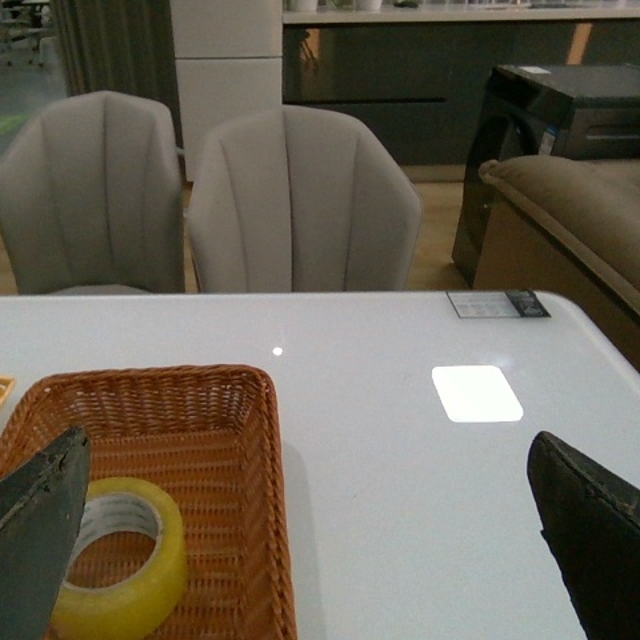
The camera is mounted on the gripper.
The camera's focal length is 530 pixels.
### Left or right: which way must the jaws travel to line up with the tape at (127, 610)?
Pretty sure it's left.

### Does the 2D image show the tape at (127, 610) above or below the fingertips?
In the 2D image, the tape at (127, 610) is below the fingertips.

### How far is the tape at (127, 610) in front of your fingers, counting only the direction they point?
Estimated 5 inches.

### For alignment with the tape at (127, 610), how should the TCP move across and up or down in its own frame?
The gripper should go 4 inches left and 11 inches down.

